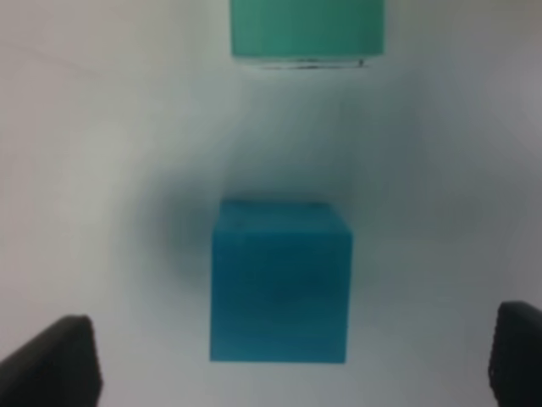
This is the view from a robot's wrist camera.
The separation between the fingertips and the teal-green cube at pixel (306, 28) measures 76 millimeters.
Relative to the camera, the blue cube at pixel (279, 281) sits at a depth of 141 millimeters.
